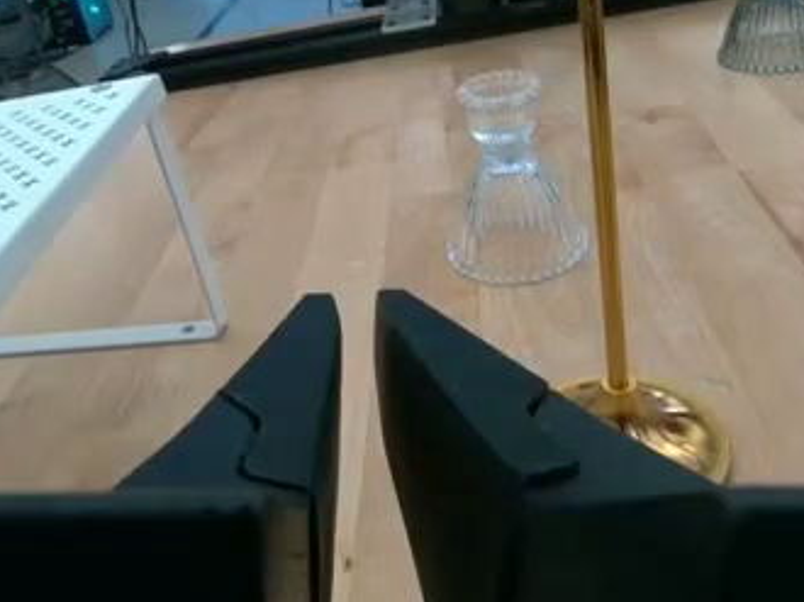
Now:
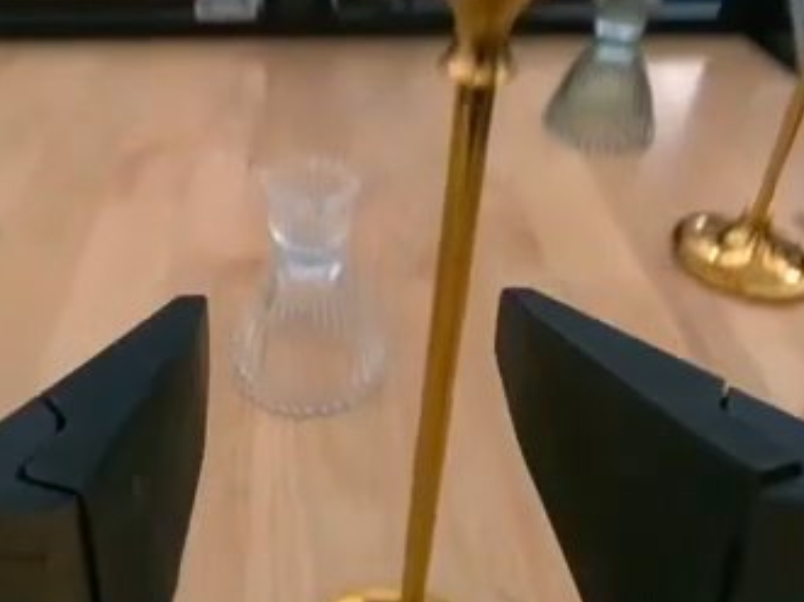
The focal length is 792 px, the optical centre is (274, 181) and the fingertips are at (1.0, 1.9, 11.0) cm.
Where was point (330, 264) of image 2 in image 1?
[525, 160]
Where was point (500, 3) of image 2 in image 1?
out of view
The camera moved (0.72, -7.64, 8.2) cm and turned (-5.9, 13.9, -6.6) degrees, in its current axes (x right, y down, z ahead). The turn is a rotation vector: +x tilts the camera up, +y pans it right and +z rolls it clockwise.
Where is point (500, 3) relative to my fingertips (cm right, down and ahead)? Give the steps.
In image 1: out of view, so can't triangulate
Depth ≈ 10.6 cm
Right of the camera = (x − centre x) × depth ÷ focal length = (500 − 274) × 10.6 ÷ 792 = 3.0 cm
Down from the camera = (y − centre y) × depth ÷ focal length = (3 − 181) × 10.6 ÷ 792 = -2.4 cm
From the fingertips = (right, down, depth) − fingertips = (3.0, -2.4, 10.6) − (1.0, 1.9, 11.0) = (2.0, -4.3, -0.4) cm
Is that point where the fingertips would close? no
